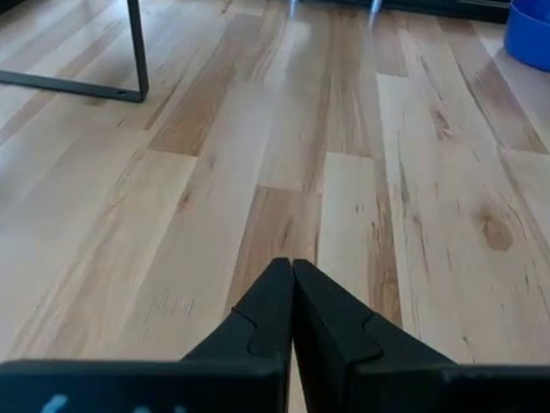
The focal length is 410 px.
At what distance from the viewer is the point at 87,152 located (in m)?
0.276

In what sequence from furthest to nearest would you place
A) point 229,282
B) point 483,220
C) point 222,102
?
point 222,102, point 483,220, point 229,282

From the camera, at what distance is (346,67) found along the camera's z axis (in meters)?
0.412

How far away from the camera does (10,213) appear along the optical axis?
230mm

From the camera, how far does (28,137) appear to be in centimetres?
28.1

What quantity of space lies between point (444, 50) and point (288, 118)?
248 mm

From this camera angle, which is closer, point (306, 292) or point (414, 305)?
point (306, 292)

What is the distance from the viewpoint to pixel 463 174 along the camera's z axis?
30.0 centimetres

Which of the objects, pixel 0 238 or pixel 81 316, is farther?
pixel 0 238

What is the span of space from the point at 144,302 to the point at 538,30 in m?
0.461

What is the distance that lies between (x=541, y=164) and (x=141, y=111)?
313mm

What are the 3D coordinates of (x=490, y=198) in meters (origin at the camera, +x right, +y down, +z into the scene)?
(0.147, -0.006, 0.284)

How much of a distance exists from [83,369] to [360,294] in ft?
0.638

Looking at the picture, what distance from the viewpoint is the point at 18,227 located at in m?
0.223

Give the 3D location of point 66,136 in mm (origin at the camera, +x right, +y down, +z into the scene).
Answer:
(-150, -50, 287)

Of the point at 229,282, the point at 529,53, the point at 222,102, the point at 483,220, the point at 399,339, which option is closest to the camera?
the point at 399,339

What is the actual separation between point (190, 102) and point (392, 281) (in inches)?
8.49

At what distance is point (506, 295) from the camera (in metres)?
0.224

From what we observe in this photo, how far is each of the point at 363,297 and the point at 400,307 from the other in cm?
2.0

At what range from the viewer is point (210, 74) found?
375 mm

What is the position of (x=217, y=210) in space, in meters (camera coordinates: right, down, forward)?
(-0.036, 0.003, 0.248)

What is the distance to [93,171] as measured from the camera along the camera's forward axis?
26.3 cm

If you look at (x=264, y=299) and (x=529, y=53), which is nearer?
(x=264, y=299)
